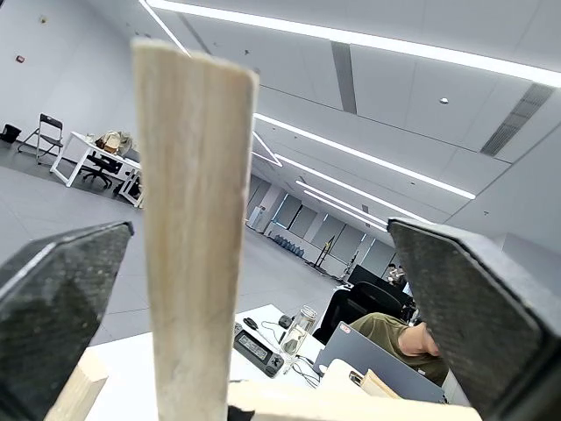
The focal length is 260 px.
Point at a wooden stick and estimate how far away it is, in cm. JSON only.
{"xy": [193, 246], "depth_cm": 6.8}
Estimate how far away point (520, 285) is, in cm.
5.8
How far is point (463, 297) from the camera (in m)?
0.07
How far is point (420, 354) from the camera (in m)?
1.13
